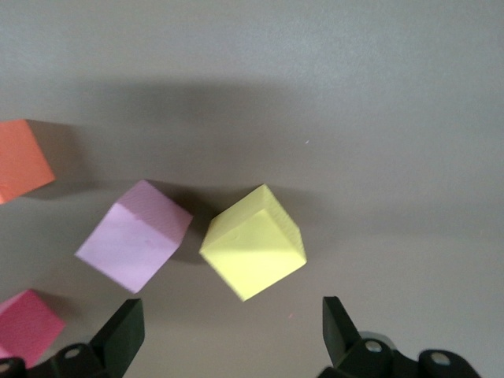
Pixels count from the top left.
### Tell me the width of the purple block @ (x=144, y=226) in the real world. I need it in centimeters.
roughly 5.9 cm

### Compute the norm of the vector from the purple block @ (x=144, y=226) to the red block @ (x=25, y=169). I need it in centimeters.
roughly 12.2 cm

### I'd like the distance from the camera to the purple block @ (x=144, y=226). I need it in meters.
roughly 0.237 m

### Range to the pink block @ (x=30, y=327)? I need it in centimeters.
roughly 31.7 cm

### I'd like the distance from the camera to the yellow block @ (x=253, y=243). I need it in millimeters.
roughly 236 mm

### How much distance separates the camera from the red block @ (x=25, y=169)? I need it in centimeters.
roughly 25.9 cm

